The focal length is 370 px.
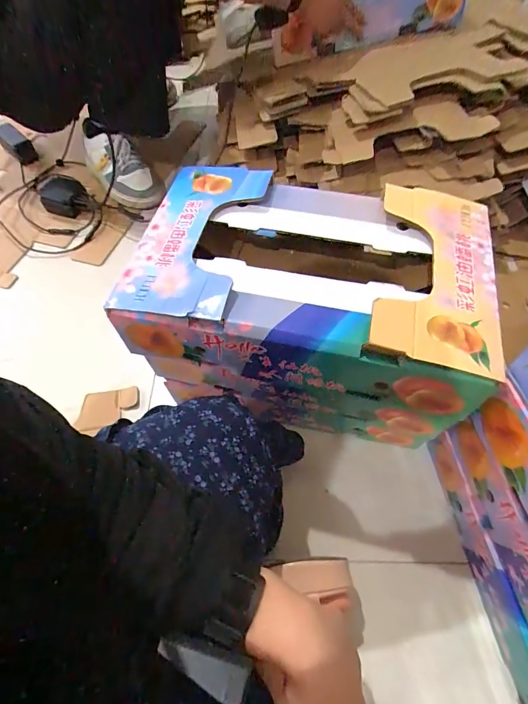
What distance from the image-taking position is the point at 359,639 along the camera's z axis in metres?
0.462

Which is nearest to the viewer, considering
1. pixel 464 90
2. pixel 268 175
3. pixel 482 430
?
pixel 482 430

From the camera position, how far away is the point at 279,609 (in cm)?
28.5

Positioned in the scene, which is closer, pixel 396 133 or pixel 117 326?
pixel 117 326

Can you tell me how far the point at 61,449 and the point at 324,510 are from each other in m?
0.390

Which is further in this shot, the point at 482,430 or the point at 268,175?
the point at 268,175

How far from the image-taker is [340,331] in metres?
0.358

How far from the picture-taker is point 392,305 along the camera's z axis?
35.9cm

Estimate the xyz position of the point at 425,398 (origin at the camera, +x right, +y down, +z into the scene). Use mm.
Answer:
(167, 48, 385)

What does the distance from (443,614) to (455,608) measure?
17 millimetres

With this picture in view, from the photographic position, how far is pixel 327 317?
0.368 metres

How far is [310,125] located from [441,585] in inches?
32.65

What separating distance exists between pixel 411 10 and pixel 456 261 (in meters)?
0.702

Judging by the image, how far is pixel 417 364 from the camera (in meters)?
0.342

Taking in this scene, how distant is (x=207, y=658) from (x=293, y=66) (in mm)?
966

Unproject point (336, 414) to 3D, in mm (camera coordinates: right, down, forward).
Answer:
(99, 85, 510)

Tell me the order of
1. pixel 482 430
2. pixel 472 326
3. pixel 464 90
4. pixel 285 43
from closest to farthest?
pixel 472 326 < pixel 482 430 < pixel 464 90 < pixel 285 43

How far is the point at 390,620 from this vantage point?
473mm

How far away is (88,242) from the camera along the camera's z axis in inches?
32.16

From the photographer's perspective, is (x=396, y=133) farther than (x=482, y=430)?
Yes

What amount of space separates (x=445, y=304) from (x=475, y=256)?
87 millimetres

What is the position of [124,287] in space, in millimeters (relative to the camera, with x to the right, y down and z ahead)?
(-150, -70, 399)

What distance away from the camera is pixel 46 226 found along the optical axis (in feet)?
2.794
